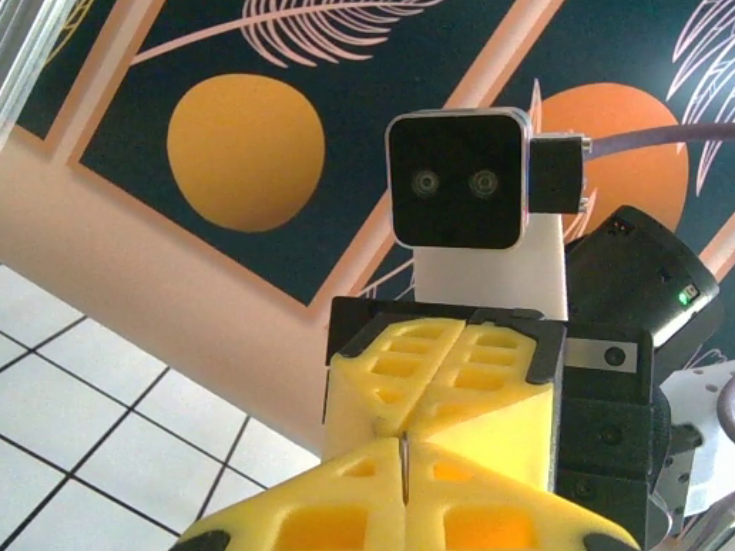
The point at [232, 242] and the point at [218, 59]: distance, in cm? 20.4cm
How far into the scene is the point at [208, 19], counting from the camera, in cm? 60.3cm
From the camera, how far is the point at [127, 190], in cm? 65.6cm
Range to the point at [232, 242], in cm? 66.7cm
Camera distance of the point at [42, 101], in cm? 63.2cm
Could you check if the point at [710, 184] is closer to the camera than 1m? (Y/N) Y
